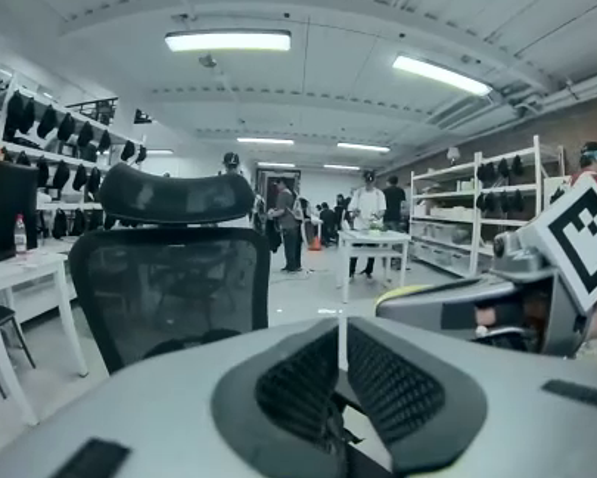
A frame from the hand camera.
Input: Compute the depth of the surface at (263, 49) in camera coordinates.
1) 6.6 ft
2) 13.1 ft
Output: 1) 6.6 ft
Input: Depth of the surface at (515, 106) from the viewer?
1) 3.0 ft
2) 5.5 ft
Output: 2) 5.5 ft
Input: How much farther into the scene does the surface at (243, 152) lie than the surface at (481, 108)?
1) 24.3 ft
2) 8.9 ft
3) 14.7 ft
Output: 2) 8.9 ft
